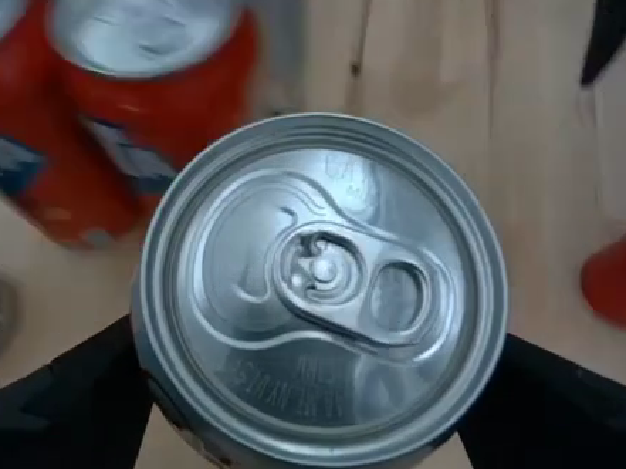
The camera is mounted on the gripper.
Question: Give me the width of the silver can near (x=320, y=299), please. In centimeters, please.
Answer: The breadth of the silver can near (x=320, y=299) is about 5.9cm.

Question: What's the spatial distance between the silver can near (x=320, y=299) and the Coke can near (x=159, y=47)? In centimeters, please.
Answer: Measured point to point, the silver can near (x=320, y=299) and the Coke can near (x=159, y=47) are 10.1cm apart.

